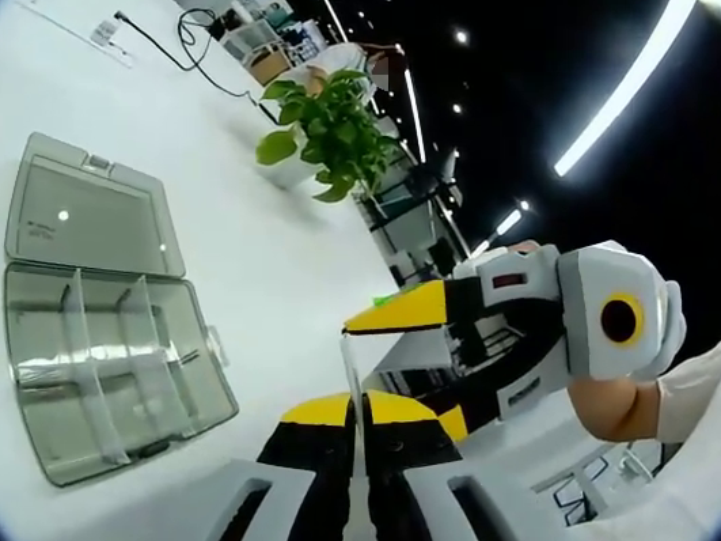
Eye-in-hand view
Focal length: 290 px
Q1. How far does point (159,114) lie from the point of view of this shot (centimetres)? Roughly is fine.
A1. 30 centimetres

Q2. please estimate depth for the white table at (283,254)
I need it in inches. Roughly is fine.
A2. 20 inches

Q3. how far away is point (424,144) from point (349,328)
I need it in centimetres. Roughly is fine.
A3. 602 centimetres

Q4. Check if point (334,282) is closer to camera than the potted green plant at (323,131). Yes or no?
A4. no

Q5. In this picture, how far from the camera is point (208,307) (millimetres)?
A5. 275 millimetres

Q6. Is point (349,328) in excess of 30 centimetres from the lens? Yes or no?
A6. no

